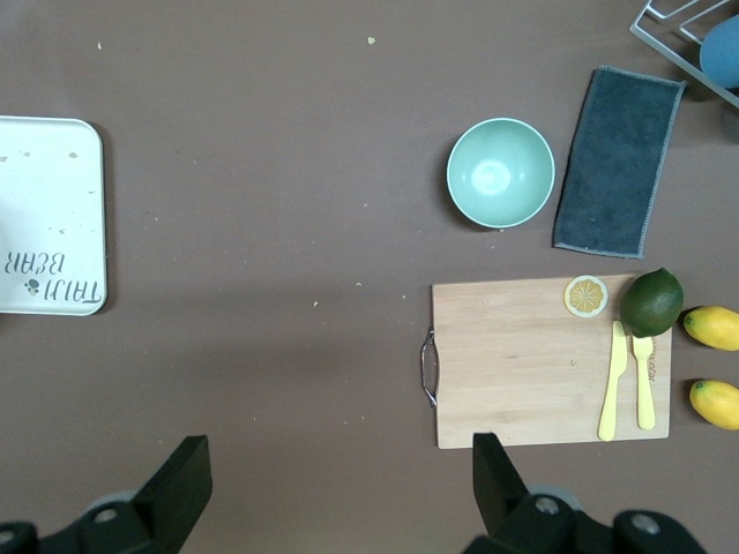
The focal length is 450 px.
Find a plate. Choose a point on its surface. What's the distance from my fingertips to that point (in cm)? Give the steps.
Where the fingertips would meet: pixel (342, 441), depth ≈ 16.4 cm
Plate: pixel (52, 204), depth ≈ 60.7 cm
Forward = object depth - fingertip depth = 60.7 - 16.4 = 44.3 cm
Right of the fingertips ≈ -42.8 cm
Down from the fingertips ≈ -16.1 cm
Total distance = √(forward² + right² + down²) = √(44.3² + (-42.8)² + (-16.1)²) = 63.7 cm
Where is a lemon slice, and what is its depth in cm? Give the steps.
Pixel: (586, 293)
Edge pixels: (565, 296), (607, 296)
Span in pixels = 607 - 565 = 42 px
Actual span ≈ 5.8 cm
Depth = focal length × actual span / span in pixels = 450 × 5.8 / 42 = 62.1 cm
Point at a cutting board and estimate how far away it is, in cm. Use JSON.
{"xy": [524, 362], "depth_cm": 61.5}
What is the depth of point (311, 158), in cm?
59.9
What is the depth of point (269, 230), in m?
0.61
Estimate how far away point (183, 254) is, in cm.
61.6
